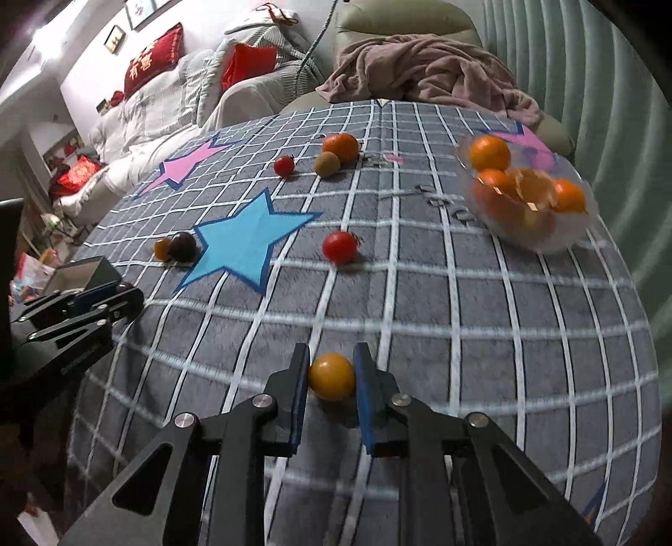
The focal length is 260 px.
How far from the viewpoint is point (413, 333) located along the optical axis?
0.133m

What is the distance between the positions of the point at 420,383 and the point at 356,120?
0.395 meters

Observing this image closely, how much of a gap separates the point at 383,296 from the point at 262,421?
10.4cm

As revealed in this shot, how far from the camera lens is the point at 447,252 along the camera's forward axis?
0.163m

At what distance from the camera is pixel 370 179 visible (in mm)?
230

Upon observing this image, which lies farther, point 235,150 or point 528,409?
point 235,150

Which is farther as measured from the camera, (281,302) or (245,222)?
(245,222)

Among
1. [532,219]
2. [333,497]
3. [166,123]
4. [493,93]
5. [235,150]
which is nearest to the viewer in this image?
[333,497]

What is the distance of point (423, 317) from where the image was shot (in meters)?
0.138

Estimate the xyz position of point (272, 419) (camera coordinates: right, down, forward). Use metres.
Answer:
(-0.017, 0.039, 0.069)

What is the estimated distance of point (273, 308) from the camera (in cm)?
15.9

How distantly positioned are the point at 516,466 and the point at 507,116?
84.8 centimetres

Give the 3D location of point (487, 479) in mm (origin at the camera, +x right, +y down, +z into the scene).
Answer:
(36, 44, 39)

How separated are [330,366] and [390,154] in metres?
0.247

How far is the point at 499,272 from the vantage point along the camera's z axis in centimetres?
14.6

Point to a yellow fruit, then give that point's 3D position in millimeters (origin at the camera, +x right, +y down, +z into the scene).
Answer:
[332,377], at (1, 37, 101)

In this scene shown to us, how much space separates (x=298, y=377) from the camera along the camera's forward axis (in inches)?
3.47

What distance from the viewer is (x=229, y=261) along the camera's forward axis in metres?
0.194
